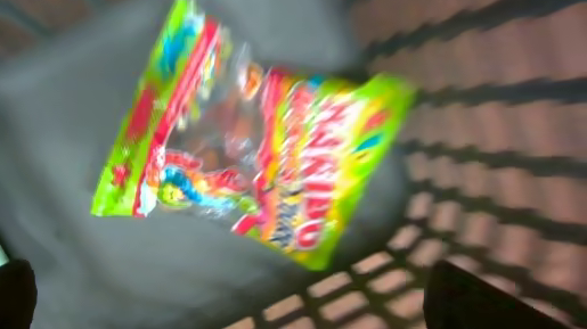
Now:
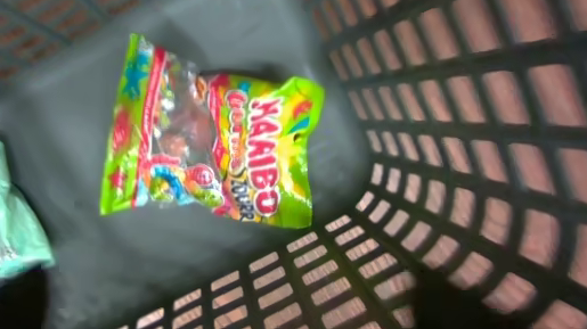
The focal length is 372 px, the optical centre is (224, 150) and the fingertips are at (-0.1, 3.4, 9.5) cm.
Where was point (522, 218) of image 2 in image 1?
out of view
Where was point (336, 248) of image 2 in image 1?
[375, 296]
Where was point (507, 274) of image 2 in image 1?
out of view
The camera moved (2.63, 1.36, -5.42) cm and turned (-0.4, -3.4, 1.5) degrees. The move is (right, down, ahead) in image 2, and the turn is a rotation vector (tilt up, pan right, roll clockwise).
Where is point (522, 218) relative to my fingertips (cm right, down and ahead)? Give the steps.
Same point in image 1: out of view, so can't triangulate
Depth ≈ 17.3 cm
Right of the camera ≈ 14.1 cm
Down from the camera ≈ 3.2 cm
Offset = (right, down, depth) - fingertips = (14.1, 3.2, 17.3) - (-0.1, 3.4, 9.5) = (14.2, -0.2, 7.8) cm
Is that point where the fingertips would close? no
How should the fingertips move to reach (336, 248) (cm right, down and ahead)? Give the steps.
Same point in image 1: (375, 296)
Lens distortion: small
Without the rotation = (375, 296) rotated by (0.4, 3.4, -1.5) degrees = (405, 292)
Disparity in x = 405 - 336 = 69 px
Pixels from centre = 405 - 224 = 181 px
Depth = (focal length × move right - pixels from centre × move ahead) / disparity = (372 × 2.63 - 181 × (-5.42)) / 69 = (978.36 - (-981.02)) / 69 = 1959.38 / 69 = 28.4 cm
Right of the camera = (x - centre x) × depth / focal length = (336 - 224) × 28.4 / 372 = 8.6 cm
Down from the camera = (y - centre y) × depth / focal length = (248 - 150) × 28.4 / 372 = 7.5 cm
Offset = (right, down, depth) - fingertips = (8.6, 7.5, 28.4) - (-0.1, 3.4, 9.5) = (8.7, 4.1, 18.9) cm
Is that point where the fingertips would close? no
